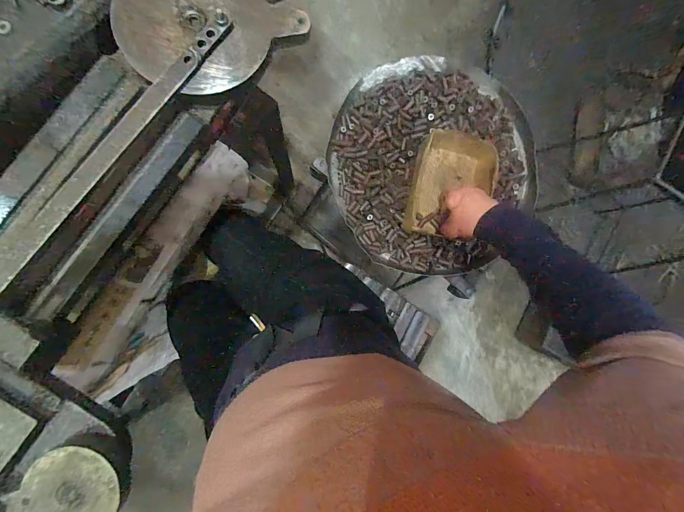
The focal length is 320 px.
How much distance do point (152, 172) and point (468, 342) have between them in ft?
3.977

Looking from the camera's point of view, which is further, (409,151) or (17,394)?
(409,151)

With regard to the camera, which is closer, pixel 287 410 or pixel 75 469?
pixel 287 410

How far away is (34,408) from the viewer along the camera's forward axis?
34.0 centimetres

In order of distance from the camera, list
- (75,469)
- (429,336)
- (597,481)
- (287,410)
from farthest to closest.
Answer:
(429,336)
(75,469)
(287,410)
(597,481)

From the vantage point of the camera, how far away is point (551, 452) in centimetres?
18.3

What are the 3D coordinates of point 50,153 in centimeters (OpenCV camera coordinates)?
(-33.0, -11.6, 35.7)

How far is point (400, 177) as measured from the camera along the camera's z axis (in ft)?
1.828

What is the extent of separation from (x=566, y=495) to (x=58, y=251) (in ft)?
1.663

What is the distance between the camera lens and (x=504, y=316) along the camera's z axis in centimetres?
130.3

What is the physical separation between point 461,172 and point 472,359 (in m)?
0.946

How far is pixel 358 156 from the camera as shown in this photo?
557 mm

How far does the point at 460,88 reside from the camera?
0.561 meters

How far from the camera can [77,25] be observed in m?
0.372

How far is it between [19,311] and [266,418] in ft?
1.012

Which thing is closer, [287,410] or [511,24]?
[287,410]

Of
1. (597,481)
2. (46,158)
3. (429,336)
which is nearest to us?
(597,481)

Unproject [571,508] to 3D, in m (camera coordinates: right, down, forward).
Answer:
(0.109, 0.121, 0.151)

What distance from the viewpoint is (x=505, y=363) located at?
4.155 feet

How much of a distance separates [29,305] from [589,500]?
51.2 cm

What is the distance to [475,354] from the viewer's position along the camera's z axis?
126.0 cm

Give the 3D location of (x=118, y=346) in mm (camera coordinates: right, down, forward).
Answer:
(-372, 151, 527)

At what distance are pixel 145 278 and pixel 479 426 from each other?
19.94 inches
